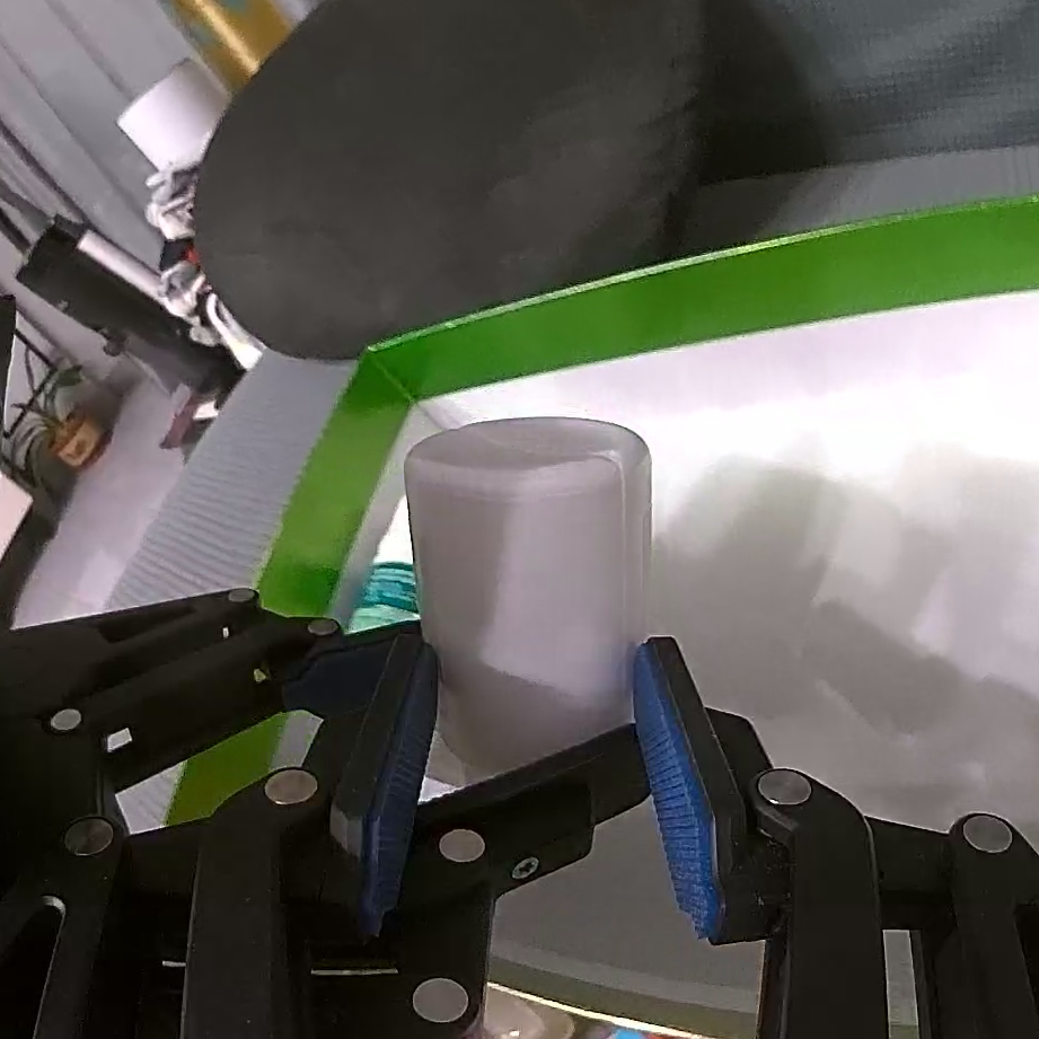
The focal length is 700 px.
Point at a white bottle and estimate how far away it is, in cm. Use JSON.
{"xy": [529, 517], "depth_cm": 10.7}
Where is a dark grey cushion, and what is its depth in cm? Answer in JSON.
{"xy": [473, 130], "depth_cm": 29.5}
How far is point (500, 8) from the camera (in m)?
0.286
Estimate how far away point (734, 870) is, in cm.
6.7
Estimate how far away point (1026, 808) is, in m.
0.126
